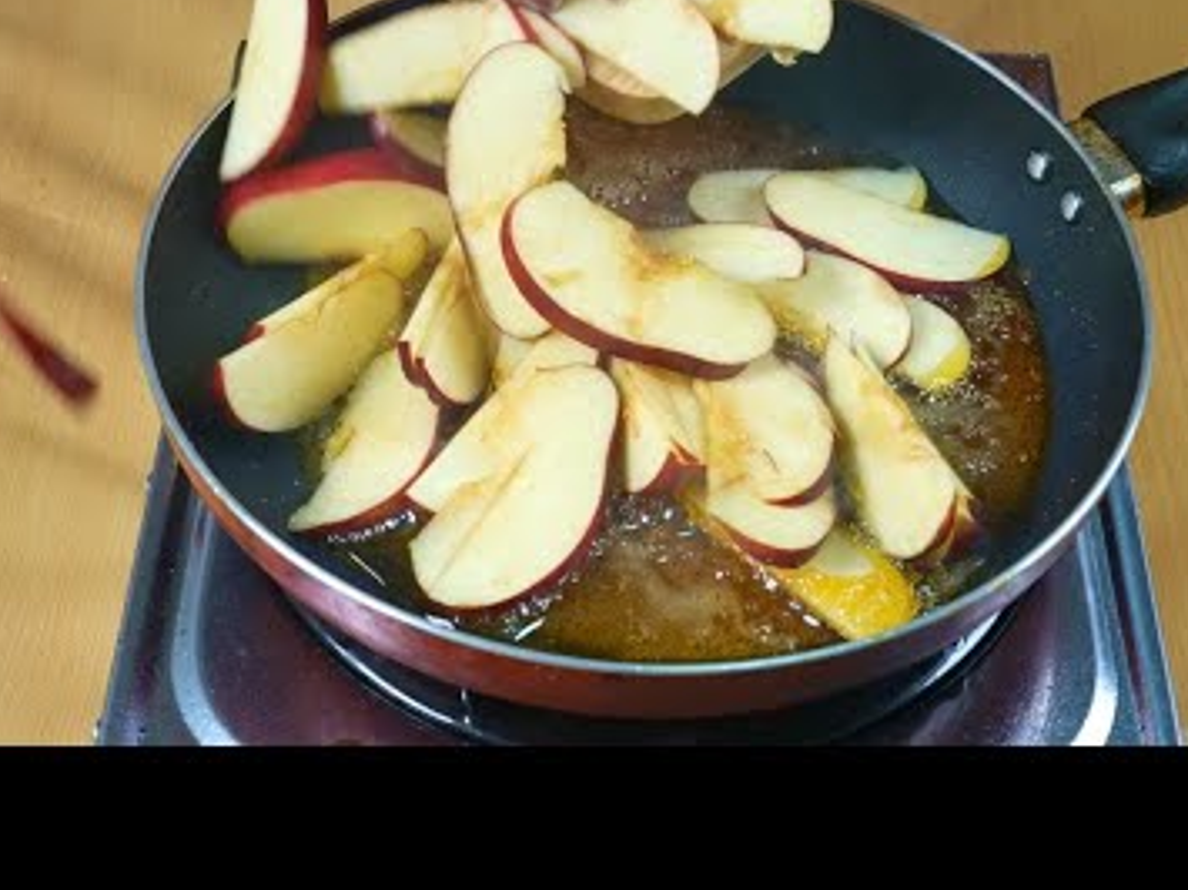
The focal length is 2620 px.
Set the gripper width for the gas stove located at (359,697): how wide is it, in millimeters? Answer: It's about 265 mm across.
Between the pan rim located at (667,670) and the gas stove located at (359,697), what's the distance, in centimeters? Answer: Close to 10.3 cm.
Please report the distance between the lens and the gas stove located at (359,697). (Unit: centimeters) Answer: Its depth is about 66.6 cm.
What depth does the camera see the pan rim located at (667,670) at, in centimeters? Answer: Looks like 59.9 cm.
